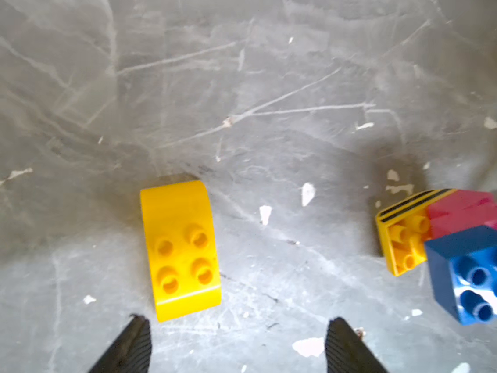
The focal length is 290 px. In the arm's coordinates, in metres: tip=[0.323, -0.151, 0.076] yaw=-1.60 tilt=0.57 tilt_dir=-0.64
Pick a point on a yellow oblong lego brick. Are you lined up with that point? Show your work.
Yellow oblong lego brick: pixel (174, 205)
Spot straight below the gripper: (199, 280)
Error right in the image: about -0.010 m
Error up in the image: about 0.033 m
Image right, in the arm's axes = (cos(yaw), sin(yaw)) = (cos(-1.60), sin(-1.60)) = (-0.029, -1.000)
Image up, in the arm's axes = (-sin(yaw), cos(yaw)) = (1.000, -0.029)
Move = error right * image right + error up * image up = -0.010 * (-0.029, -1.000) + 0.033 * (1.000, -0.029) = (0.033, 0.009) m
Goal = tip + move = (0.323, -0.151) + (0.033, 0.009) = (0.356, -0.142) m
Distance to move = sqrt(0.033^2 + 0.009^2) = 0.034 m
Lined up (within 0.02 m)? 0.034 >= 0.02, so no
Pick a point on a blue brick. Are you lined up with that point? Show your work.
Blue brick: pixel (475, 260)
Spot straight below the gripper: (199, 280)
Error right in the image: about 0.112 m
Error up in the image: about 0.011 m
Image right, in the arm's axes = (cos(yaw), sin(yaw)) = (cos(-1.60), sin(-1.60)) = (-0.029, -1.000)
Image up, in the arm's axes = (-sin(yaw), cos(yaw)) = (1.000, -0.029)
Move = error right * image right + error up * image up = 0.112 * (-0.029, -1.000) + 0.011 * (1.000, -0.029) = (0.008, -0.112) m
Goal = tip + move = (0.323, -0.151) + (0.008, -0.112) = (0.331, -0.263) m
Distance to move = sqrt(0.008^2 + (-0.112)^2) = 0.112 m
Lined up (within 0.02 m)? 0.112 >= 0.02, so no
